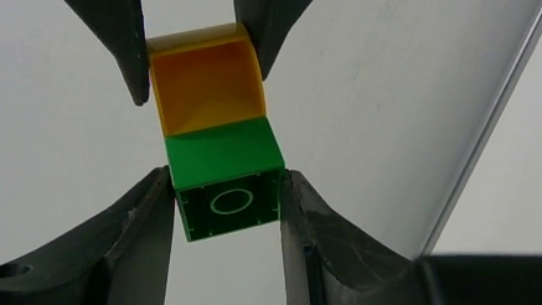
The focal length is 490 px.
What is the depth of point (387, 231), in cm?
55.8
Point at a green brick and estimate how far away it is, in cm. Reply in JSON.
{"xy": [226, 167], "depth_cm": 13.1}
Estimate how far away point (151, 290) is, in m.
0.115
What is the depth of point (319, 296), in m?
0.073
